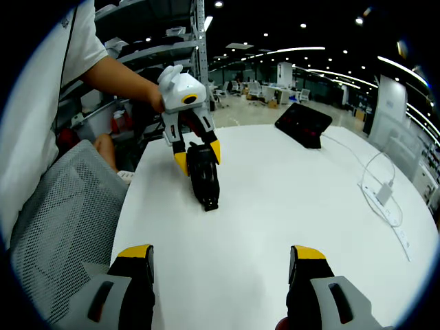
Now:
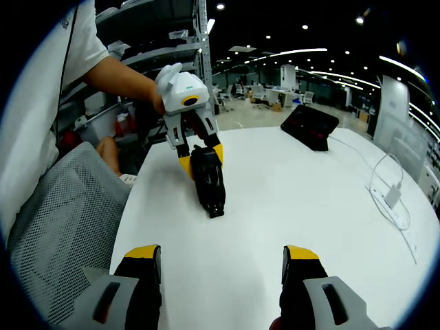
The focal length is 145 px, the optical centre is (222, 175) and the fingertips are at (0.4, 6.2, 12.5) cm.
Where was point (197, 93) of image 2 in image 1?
[196, 92]
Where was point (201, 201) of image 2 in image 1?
[196, 195]
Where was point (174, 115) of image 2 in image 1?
[173, 113]
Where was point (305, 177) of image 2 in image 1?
[298, 174]
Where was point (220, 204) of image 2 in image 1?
[214, 198]
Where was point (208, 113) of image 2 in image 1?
[205, 111]
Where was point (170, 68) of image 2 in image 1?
[172, 69]
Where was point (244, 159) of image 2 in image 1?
[239, 156]
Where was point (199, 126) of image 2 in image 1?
[196, 124]
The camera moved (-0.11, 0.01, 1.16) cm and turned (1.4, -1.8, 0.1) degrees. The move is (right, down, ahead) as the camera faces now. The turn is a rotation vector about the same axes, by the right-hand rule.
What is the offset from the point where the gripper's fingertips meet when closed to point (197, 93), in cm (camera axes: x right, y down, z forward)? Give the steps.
Same point in image 1: (196, 92)
Lens distortion: too large to triangulate
Depth by eye ~ 19.4 cm
Right of the camera ~ -3.8 cm
Down from the camera ~ -12.4 cm
Offset = (right, down, depth) - fingertips = (-3.8, -12.4, 19.4) - (0.4, 6.2, 12.5) = (-4.2, -18.6, 6.9) cm
If I closed now, would that point be between the fingertips? no
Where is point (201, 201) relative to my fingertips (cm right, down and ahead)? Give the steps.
Same point in image 1: (196, 195)
Lens distortion: small
Without the rotation = (196, 195) rotated by (-1.4, 1.8, -0.1) degrees = (201, 199)
Shift in y = 199 - 201 = -2 px, too small to triangulate
Depth by eye ~ 24.1 cm
Right of the camera = (x - centre x) * depth / focal length = (201 - 222) * 24.1 / 145 = -3.5 cm
Down from the camera = (y - centre y) * depth / focal length = (201 - 175) * 24.1 / 145 = 4.3 cm
Offset = (right, down, depth) - fingertips = (-3.5, 4.3, 24.1) - (0.4, 6.2, 12.5) = (-3.9, -1.9, 11.6) cm
If I closed now, would that point be between the fingertips? no
